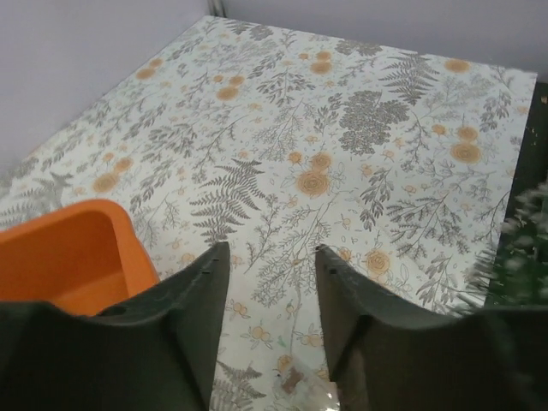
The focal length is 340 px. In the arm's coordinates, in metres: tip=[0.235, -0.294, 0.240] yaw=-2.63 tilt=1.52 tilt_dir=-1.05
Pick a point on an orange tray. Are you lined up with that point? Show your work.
Orange tray: at (79, 259)
Going straight down, the gripper lands at: (299, 368)
Offset right in the image ≈ -0.240 m
Offset up in the image ≈ 0.104 m
Image right, in the arm's axes = (cos(yaw), sin(yaw)) = (cos(-2.63), sin(-2.63)) = (-0.872, -0.490)
Image up, in the arm's axes = (-sin(yaw), cos(yaw)) = (0.490, -0.872)
Move = offset right * image right + offset up * image up = -0.240 * (-0.872, -0.490) + 0.104 * (0.490, -0.872) = (0.260, 0.027) m
Target = tip + move = (0.235, -0.294) + (0.260, 0.027) = (0.495, -0.267) m
Distance to move = sqrt(0.260^2 + 0.027^2) = 0.261 m
Lined up (within 0.02 m)? 0.261 >= 0.02, so no
